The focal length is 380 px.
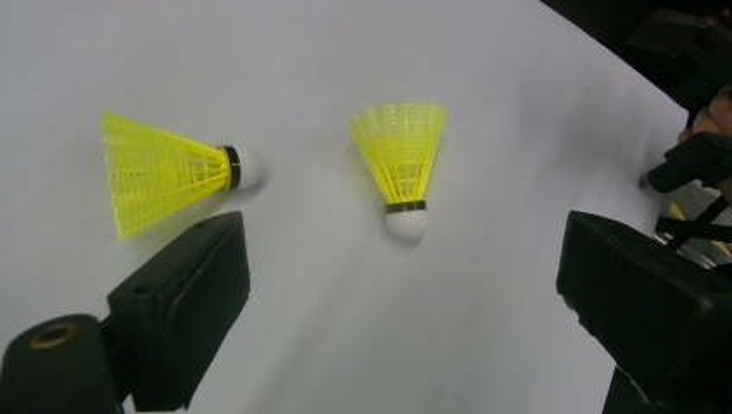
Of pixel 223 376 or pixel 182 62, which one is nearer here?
pixel 223 376

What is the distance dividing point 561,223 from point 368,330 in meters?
0.178

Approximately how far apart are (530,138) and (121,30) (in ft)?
1.063

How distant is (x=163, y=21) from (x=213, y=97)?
0.076m

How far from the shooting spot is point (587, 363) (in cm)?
24.7

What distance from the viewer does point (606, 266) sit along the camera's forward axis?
3.09 inches

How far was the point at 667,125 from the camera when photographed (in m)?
0.377

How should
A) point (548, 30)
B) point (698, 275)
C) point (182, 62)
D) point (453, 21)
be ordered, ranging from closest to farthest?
point (698, 275) → point (182, 62) → point (453, 21) → point (548, 30)

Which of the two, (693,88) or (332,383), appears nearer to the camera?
(332,383)

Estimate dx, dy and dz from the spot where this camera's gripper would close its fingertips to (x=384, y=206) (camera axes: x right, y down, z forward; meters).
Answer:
(0.002, -0.007, 0.143)

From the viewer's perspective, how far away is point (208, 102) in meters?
0.252

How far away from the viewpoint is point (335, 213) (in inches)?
9.59

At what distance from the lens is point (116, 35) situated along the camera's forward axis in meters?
0.255

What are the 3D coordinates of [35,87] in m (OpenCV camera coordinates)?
(-0.200, -0.073, 0.226)

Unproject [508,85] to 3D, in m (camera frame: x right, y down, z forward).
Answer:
(0.131, -0.111, 0.341)

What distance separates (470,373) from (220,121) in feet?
0.741

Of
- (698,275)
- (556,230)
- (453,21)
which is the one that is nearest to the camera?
(698,275)

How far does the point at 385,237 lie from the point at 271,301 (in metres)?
0.082

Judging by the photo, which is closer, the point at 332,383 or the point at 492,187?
the point at 332,383

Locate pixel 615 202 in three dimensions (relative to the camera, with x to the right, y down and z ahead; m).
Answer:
(0.212, -0.003, 0.314)

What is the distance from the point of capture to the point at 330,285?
0.732ft

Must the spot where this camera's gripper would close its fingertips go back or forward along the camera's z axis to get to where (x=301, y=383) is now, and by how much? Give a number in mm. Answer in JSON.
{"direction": "forward", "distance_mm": 85}

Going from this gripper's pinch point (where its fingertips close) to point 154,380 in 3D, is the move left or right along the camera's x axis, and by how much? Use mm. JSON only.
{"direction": "left", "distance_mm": 45}

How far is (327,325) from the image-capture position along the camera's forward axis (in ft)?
0.700

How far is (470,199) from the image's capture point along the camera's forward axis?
0.277 meters

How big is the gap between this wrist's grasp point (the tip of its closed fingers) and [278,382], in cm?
13.1

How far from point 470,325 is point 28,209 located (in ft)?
0.852
